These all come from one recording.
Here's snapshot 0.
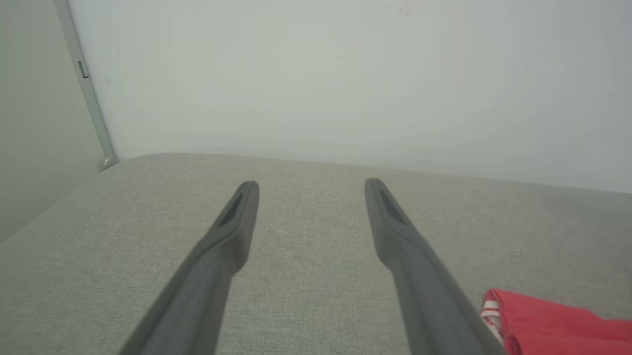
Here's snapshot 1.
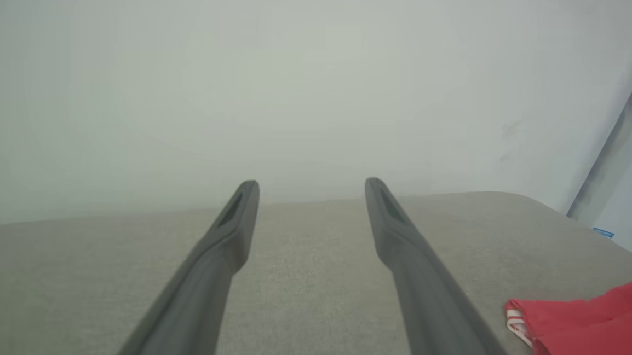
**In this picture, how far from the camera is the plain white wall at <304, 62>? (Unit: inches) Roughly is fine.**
21 inches

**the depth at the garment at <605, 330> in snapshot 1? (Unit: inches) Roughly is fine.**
10 inches

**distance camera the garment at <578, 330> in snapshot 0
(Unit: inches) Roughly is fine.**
8 inches

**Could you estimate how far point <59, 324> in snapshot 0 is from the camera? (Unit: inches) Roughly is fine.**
8 inches

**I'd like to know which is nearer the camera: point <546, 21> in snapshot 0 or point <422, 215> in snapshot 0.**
point <422, 215> in snapshot 0

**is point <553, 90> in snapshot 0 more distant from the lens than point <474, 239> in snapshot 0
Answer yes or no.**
yes

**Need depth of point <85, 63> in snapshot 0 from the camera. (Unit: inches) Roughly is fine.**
23 inches

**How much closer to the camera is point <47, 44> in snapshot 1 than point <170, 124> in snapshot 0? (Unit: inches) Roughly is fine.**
9 inches

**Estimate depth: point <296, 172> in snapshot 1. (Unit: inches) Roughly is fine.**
25 inches

